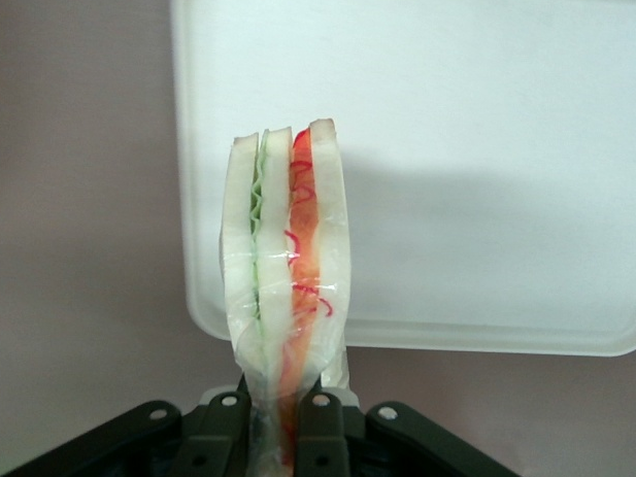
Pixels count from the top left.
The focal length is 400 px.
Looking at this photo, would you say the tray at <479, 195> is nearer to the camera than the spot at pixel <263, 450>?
no
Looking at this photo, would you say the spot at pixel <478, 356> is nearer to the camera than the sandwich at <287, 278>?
no
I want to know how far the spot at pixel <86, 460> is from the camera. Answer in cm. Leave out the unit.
9
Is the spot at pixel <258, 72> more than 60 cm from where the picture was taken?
no
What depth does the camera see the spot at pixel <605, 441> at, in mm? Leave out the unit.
379
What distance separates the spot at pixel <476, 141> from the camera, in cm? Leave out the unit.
28
